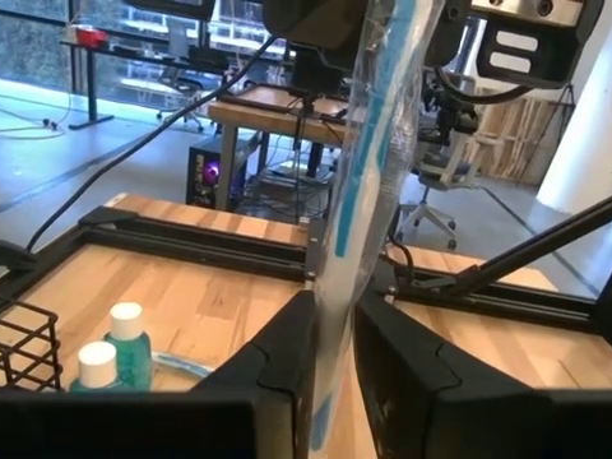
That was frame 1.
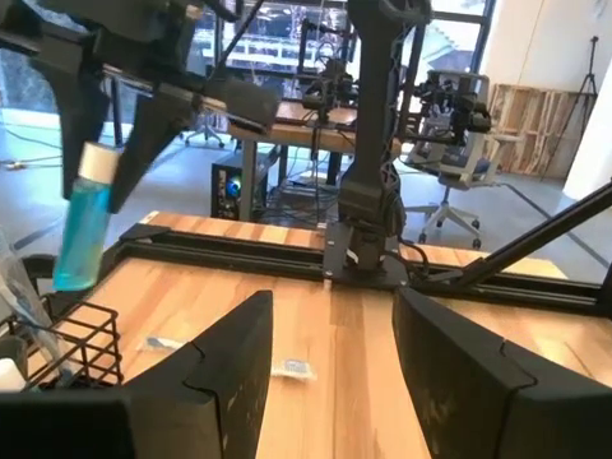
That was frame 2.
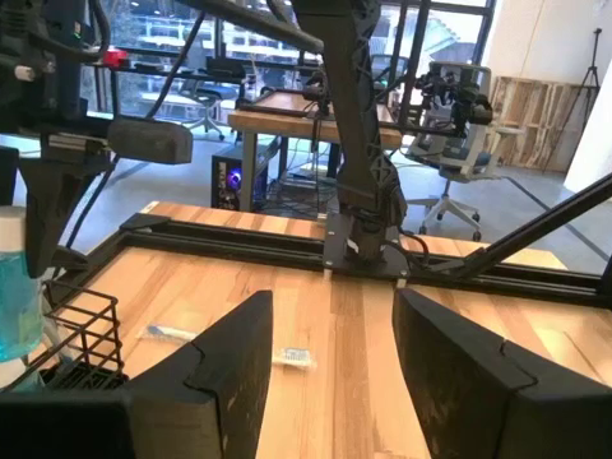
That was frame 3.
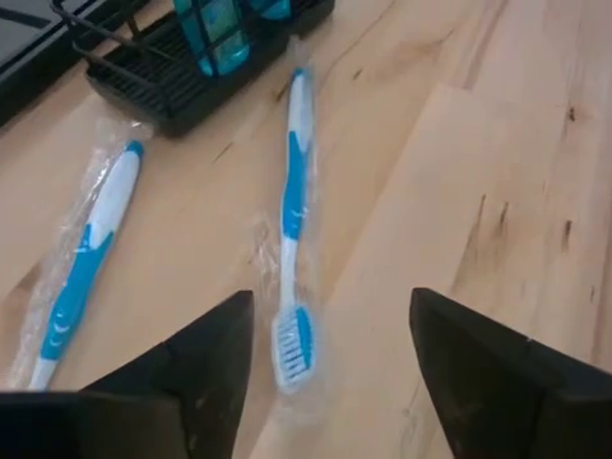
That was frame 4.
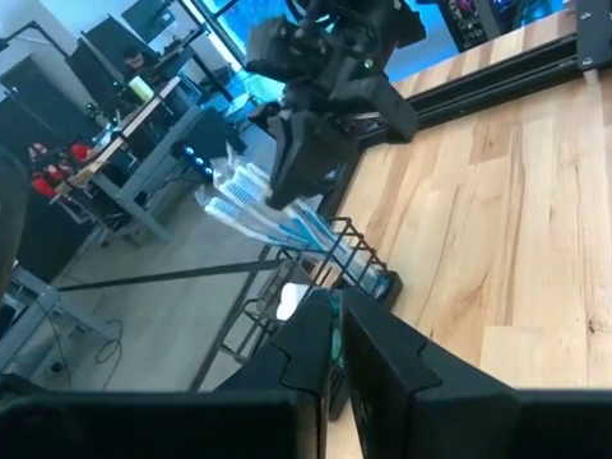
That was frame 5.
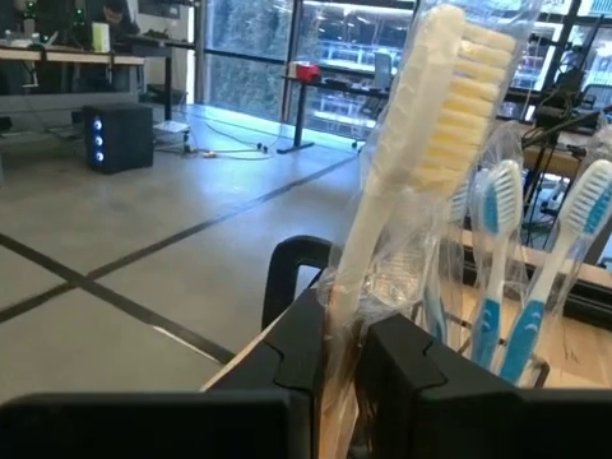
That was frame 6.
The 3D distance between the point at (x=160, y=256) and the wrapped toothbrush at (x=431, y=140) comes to 2195 mm.
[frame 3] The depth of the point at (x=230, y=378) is 61 mm.
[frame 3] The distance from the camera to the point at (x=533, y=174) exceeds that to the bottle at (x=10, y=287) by 4630 mm.
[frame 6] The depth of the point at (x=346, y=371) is 87 mm.
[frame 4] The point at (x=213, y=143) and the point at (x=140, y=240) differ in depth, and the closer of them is the point at (x=140, y=240).
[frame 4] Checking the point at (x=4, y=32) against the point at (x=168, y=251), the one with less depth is the point at (x=168, y=251).
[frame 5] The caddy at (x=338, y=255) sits 376 mm from the camera.
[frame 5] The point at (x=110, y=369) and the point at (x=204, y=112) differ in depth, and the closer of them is the point at (x=110, y=369).
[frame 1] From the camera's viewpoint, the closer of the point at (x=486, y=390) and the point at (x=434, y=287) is the point at (x=486, y=390).
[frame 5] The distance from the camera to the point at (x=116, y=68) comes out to 3523 mm.
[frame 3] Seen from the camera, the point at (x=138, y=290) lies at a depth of 524 mm.
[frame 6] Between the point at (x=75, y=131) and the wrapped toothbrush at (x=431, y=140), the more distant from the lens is the point at (x=75, y=131).
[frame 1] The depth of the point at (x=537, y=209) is 4241 mm.
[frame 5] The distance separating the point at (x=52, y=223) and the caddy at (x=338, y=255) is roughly 4637 mm.
